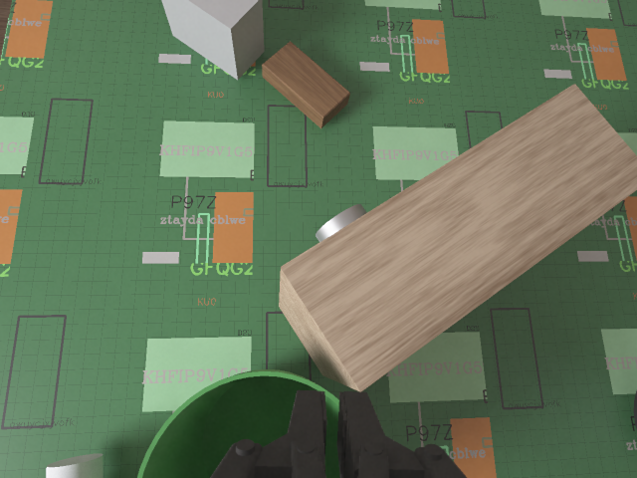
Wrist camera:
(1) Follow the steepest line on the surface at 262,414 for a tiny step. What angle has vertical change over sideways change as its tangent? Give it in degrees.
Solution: 0
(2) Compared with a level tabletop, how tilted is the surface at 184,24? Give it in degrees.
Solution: 90
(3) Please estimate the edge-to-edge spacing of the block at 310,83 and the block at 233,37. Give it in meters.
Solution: 0.015
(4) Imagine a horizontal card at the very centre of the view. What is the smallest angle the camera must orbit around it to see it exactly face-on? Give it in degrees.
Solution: 16
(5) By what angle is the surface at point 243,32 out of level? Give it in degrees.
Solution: 90
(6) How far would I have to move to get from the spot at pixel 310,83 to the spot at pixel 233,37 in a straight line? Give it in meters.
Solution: 0.069
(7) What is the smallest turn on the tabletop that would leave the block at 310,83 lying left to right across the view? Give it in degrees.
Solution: 43
